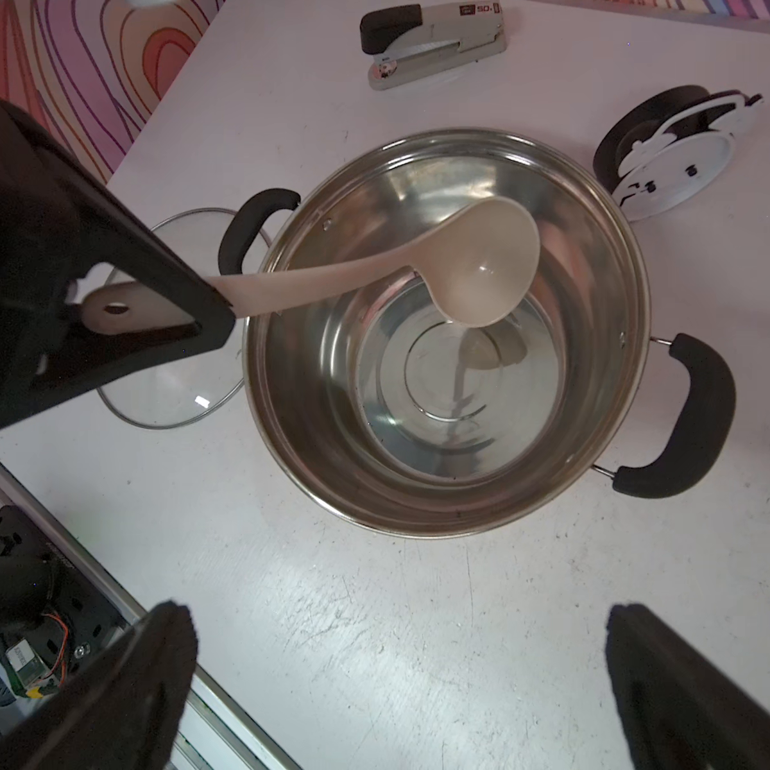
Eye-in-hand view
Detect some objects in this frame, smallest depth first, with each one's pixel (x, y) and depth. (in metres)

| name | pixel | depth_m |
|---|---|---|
| black and white headphones | [672, 144] | 0.299 |
| stainless steel pot | [394, 416] | 0.391 |
| gray stapler | [406, 43] | 0.453 |

